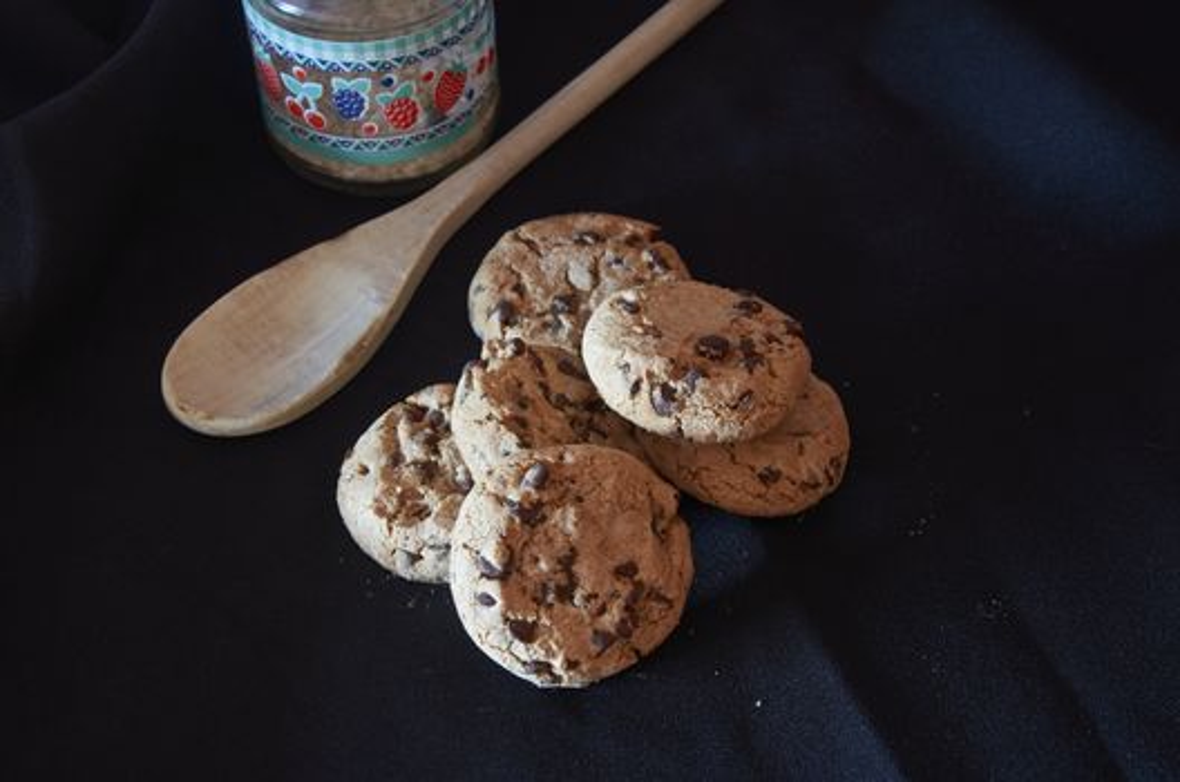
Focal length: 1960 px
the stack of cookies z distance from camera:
48.1 cm
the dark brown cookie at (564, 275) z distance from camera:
53.3 cm
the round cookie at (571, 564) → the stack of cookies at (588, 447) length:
3.1 cm
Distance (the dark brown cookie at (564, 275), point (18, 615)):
16.8 cm
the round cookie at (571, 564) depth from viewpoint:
46.8 cm
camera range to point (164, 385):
53.4 cm
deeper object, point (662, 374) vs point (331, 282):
Point (331, 282)
